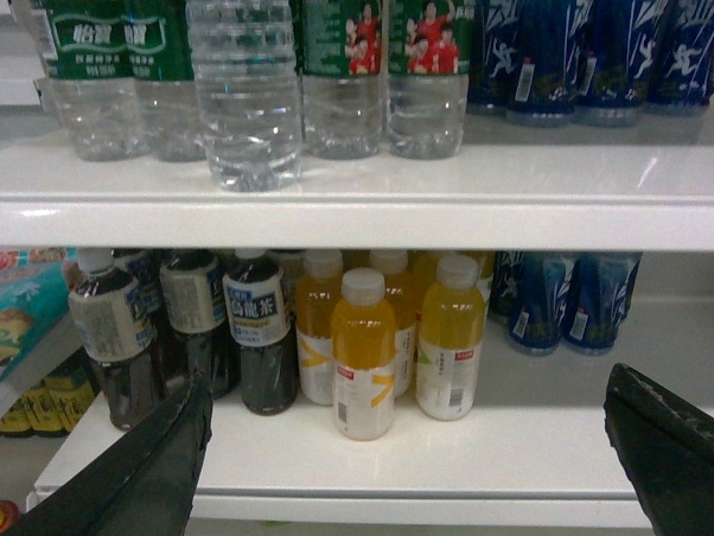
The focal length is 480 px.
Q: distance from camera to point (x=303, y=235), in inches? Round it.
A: 12
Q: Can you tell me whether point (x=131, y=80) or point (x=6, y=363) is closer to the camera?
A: point (x=131, y=80)
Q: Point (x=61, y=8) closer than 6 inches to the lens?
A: no
